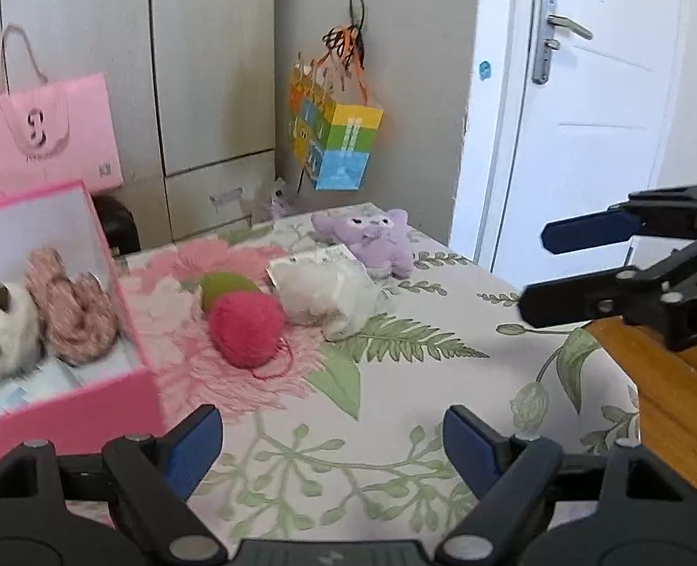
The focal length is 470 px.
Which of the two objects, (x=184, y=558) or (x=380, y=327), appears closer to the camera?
(x=184, y=558)

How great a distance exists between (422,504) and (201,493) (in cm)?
12.8

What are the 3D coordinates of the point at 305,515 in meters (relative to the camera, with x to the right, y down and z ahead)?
(-0.023, 0.128, 0.235)

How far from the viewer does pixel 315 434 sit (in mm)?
287

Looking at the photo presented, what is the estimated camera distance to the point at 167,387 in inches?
12.24

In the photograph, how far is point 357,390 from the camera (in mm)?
326

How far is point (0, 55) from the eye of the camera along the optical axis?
686 millimetres

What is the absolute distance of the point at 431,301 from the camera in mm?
426

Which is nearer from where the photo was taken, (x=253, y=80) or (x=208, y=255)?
(x=208, y=255)

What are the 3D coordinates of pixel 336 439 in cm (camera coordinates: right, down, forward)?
(-0.7, 9.9, 28.6)

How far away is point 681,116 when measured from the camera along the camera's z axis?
1.168 m

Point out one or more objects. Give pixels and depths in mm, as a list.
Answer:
- white fluffy toy (316, 292): 355 mm
- flowered table (385, 450): 279 mm
- green ball (223, 289): 357 mm
- purple plush animal (373, 239): 457 mm
- pink yarn ball (246, 328): 326 mm

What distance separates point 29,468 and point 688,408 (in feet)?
5.390

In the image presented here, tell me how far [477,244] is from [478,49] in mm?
399

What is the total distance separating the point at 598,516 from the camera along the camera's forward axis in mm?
62

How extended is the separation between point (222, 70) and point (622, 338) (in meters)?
1.544

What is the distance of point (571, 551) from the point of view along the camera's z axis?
0.055 m
